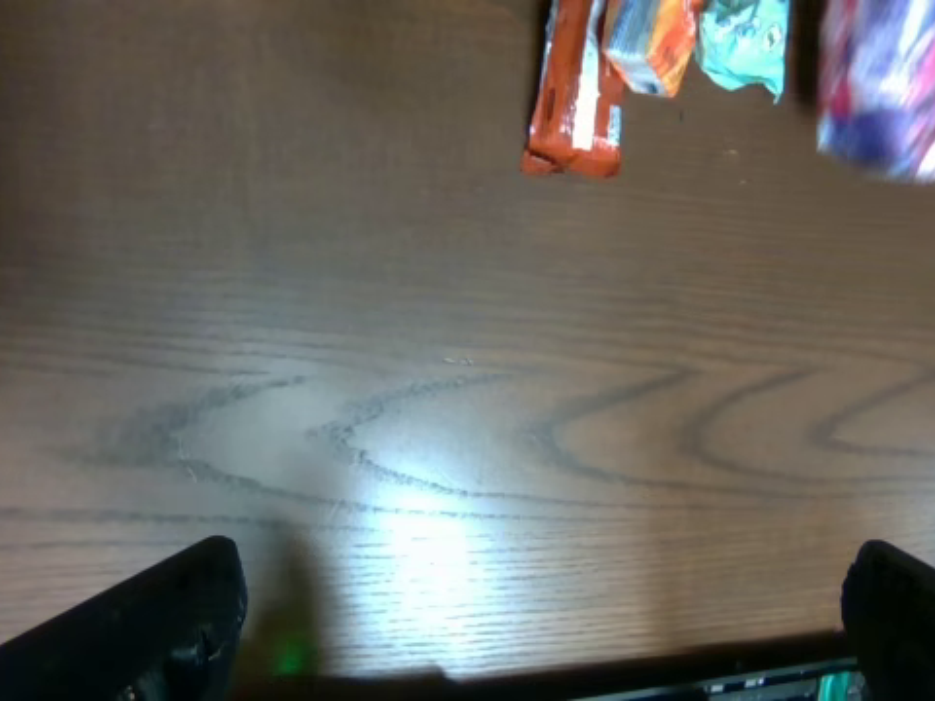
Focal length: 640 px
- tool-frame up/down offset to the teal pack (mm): up 72
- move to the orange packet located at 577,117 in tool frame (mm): right 18, then up 39, then forward 255
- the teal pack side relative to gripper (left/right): right
